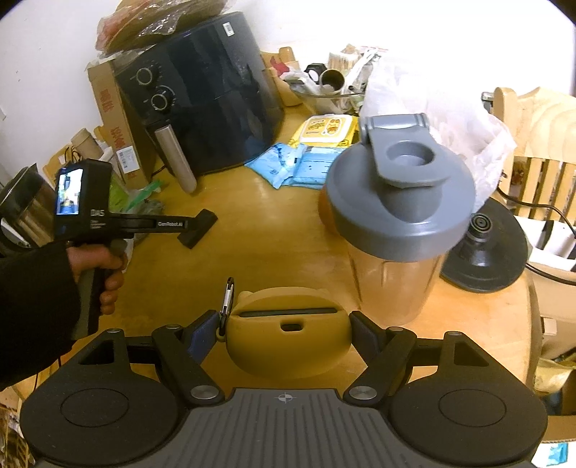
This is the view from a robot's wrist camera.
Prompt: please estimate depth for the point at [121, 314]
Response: 14.8 inches

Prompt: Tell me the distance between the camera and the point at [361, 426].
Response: 1.8 inches

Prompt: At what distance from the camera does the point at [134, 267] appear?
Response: 16.9 inches

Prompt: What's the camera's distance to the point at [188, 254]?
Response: 16.0 inches

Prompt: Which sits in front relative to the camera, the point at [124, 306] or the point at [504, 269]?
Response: The point at [504, 269]

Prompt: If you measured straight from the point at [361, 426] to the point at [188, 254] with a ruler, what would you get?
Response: 15.7 inches

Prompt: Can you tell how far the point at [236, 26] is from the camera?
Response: 13.8 inches

